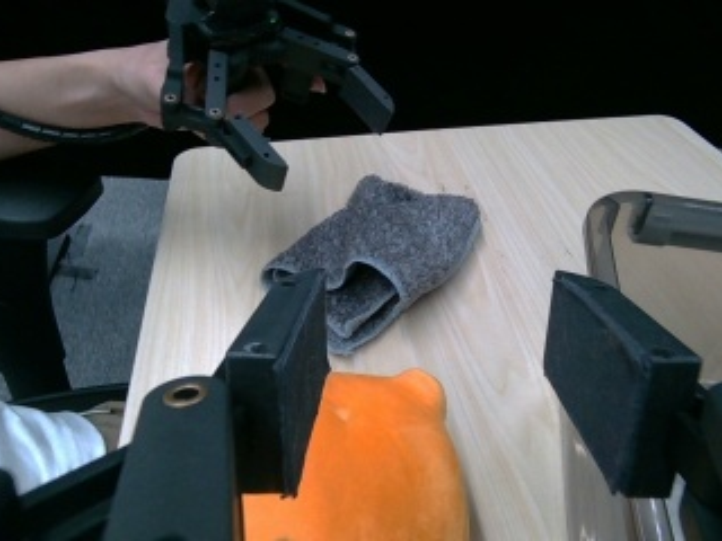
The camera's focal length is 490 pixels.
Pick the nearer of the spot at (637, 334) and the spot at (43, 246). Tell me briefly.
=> The spot at (637, 334).
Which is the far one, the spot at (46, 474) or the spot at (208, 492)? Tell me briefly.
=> That's the spot at (46, 474).
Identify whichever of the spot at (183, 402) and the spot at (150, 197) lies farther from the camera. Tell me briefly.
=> The spot at (150, 197), I'd say.
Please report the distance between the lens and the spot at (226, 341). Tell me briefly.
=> Estimated at 0.350 m.
